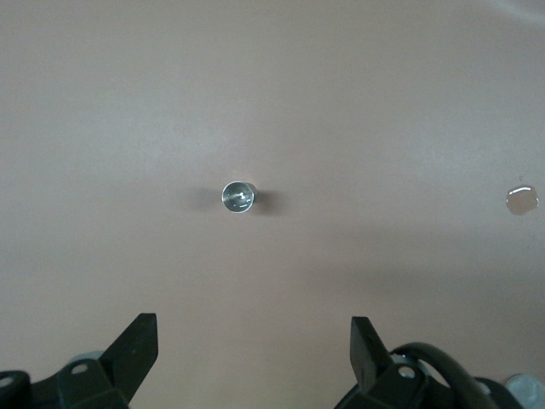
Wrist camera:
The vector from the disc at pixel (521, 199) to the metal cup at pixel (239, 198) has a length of 0.521 meters.
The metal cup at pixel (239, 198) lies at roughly 0.561 meters from the camera.
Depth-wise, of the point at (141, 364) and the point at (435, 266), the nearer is the point at (141, 364).
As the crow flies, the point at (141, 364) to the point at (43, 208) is 0.616 meters.
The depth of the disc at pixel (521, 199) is 0.608 meters.
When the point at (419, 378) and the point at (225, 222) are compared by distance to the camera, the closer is the point at (419, 378).
